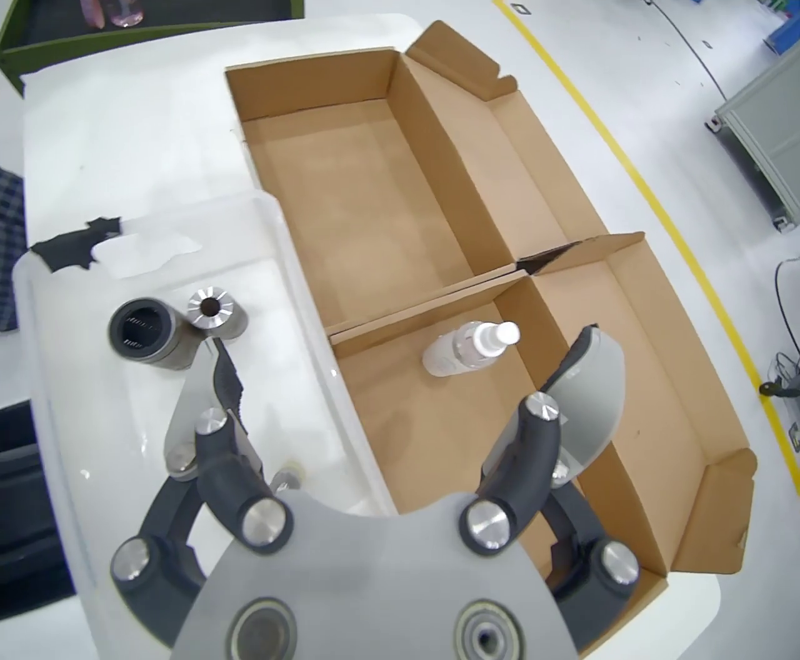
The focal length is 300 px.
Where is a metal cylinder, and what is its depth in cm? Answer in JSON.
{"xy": [145, 330], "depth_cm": 25.2}
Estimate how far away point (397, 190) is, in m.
0.380
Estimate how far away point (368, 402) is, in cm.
30.6
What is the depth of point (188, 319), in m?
0.261
